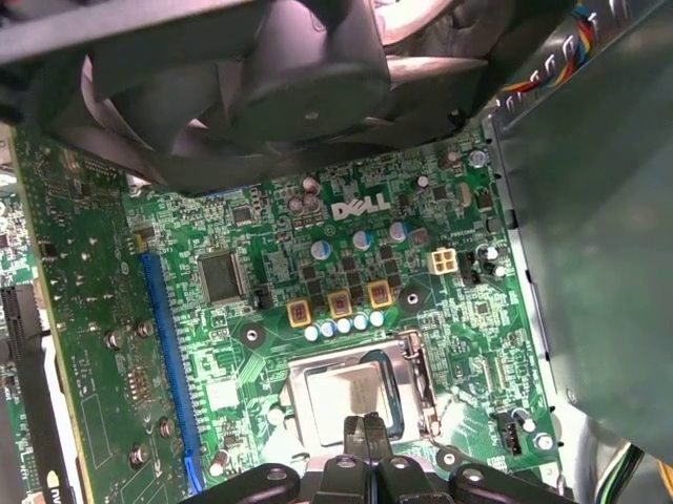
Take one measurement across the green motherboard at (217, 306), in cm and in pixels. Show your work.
Actual size ≈ 17.9 cm
Endpoints: (50, 320), (516, 282)
Apparent size = √((516 − 50)² + (320 − 282)²) = 468 px
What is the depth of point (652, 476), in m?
0.196
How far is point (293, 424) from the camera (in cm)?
18.6
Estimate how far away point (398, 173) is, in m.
0.189
